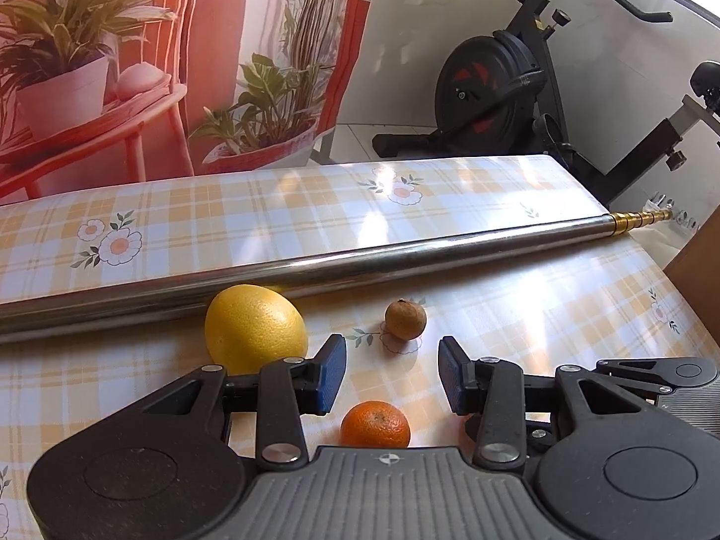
What width must the gripper clear to close on the small brown fruit at pixel (406, 319)? Round it.
Looks like 3 cm.

Range to the long steel tube? Round it.
The camera is 20 cm from the long steel tube.

